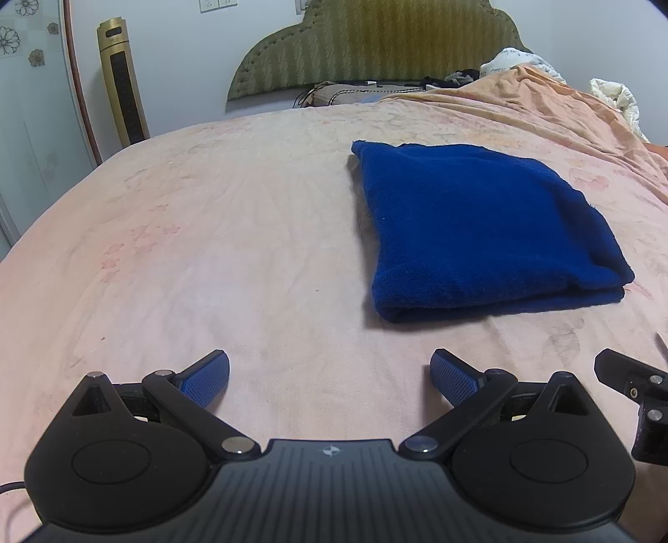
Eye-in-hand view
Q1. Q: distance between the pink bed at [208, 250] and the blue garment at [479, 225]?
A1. about 20.6 cm

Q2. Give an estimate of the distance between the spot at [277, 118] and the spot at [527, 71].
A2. about 69.9 cm

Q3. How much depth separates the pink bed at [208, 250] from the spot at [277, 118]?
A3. about 35.5 cm

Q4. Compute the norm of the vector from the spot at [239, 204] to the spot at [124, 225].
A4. about 14.1 cm

